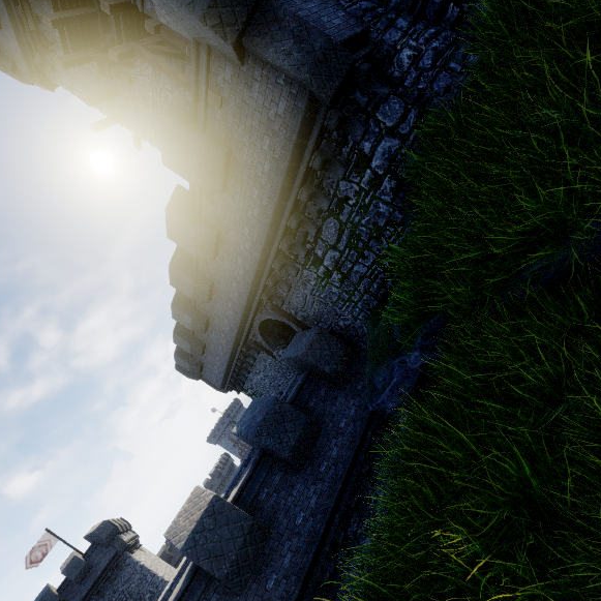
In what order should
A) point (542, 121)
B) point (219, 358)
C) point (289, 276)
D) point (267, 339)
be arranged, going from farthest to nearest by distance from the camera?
point (219, 358) > point (267, 339) > point (289, 276) > point (542, 121)

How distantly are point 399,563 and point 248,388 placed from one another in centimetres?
1848

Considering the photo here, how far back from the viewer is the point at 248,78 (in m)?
7.08

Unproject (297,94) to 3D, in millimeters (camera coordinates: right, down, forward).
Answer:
(-62, -4141, 6822)

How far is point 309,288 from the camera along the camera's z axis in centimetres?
1149

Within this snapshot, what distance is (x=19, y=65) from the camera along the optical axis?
56.4ft

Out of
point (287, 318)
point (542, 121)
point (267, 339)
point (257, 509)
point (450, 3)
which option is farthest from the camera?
point (267, 339)

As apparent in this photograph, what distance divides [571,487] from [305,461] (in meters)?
7.77

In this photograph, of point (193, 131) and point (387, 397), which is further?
point (193, 131)

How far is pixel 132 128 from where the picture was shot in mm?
17032

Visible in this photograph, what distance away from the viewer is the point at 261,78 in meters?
6.96

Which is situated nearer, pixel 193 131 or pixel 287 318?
pixel 193 131

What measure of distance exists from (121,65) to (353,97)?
1262 cm

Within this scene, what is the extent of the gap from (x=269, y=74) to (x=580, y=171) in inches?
235

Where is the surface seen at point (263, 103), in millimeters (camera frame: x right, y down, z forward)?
(-803, -4233, 7309)

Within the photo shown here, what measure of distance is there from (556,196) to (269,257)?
8348 mm

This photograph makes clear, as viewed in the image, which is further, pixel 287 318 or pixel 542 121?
pixel 287 318

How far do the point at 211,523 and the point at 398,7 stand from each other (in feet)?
42.2

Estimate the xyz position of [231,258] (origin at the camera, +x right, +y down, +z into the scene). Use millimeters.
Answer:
(-2425, -1468, 11678)

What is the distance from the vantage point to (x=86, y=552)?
28160mm

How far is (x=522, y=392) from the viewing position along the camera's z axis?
136 inches

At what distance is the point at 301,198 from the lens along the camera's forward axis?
341 inches

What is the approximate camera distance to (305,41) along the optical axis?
6.31 m
